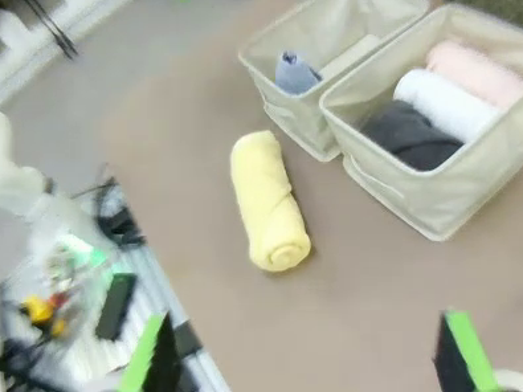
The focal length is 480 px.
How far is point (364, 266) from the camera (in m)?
0.640
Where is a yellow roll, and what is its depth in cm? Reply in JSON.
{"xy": [280, 245], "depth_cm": 62.9}
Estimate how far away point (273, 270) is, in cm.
65.1
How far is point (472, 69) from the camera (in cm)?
66.7
